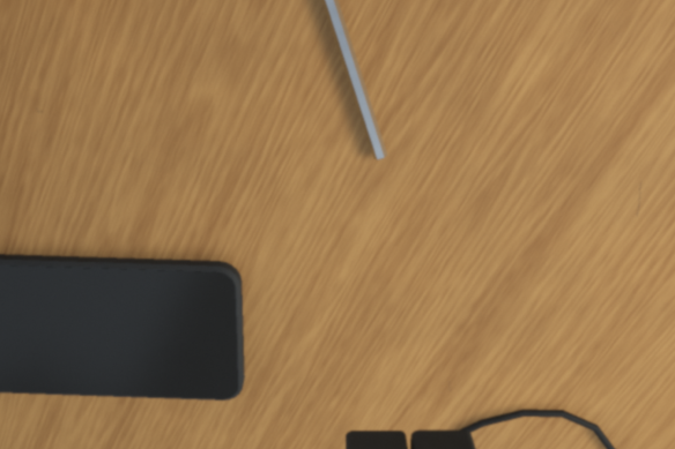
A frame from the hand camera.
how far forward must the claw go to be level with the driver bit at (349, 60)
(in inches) 6.6 in
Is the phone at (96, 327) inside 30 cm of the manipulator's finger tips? yes
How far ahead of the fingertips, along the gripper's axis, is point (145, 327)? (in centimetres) 16.7 cm
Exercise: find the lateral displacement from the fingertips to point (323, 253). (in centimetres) left by 1.4 cm
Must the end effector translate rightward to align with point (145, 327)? no
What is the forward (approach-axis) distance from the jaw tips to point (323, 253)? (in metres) 0.174 m
